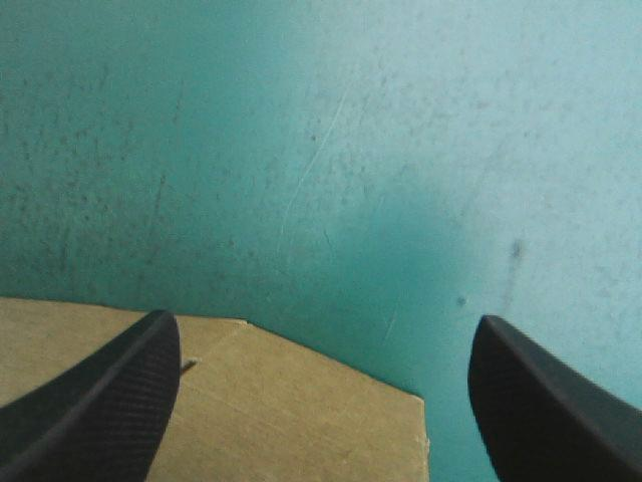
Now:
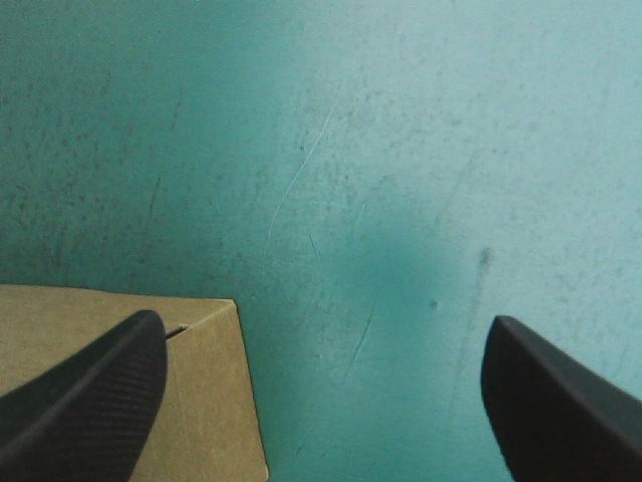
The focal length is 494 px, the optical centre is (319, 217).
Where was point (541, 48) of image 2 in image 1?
[575, 18]
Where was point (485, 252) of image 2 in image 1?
[516, 244]
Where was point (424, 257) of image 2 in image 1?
[450, 252]
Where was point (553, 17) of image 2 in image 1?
out of view
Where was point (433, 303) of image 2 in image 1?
[461, 300]
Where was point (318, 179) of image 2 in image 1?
[332, 171]
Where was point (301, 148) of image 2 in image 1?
[313, 137]
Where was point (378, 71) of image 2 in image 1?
[395, 51]
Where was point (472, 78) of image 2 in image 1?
[499, 55]
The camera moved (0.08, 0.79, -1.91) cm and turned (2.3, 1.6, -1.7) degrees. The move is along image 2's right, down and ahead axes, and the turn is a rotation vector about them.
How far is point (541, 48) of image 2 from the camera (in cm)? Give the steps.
Same point in image 1: (575, 18)
Lens distortion: small
With the camera's turn undone = (575, 18) rotated by (-2.3, -1.6, 1.7) degrees = (559, 50)
Disparity in x = 559 - 541 = 18 px
Pixels from centre = 559 - 319 = 240 px
Depth = (focal length * move right - pixels from centre * move ahead) / disparity = (494 * 0.08 - 240 * (-1.91)) / 18 = (39.52 - (-458.4)) / 18 = 497.92 / 18 = 27.7 cm
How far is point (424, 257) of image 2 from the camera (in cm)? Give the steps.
Same point in image 1: (450, 252)
Lens distortion: small
With the camera's turn undone = (450, 252) rotated by (-2.3, -1.6, 1.7) degrees = (434, 275)
Disparity in y = 275 - 257 = 18 px
Pixels from centre = 275 - 217 = 58 px
Depth = (focal length * move down - pixels from centre * move ahead) / disparity = (494 * 0.79 - 58 * (-1.91)) / 18 = (390.26 - (-110.78)) / 18 = 501.04 / 18 = 27.8 cm
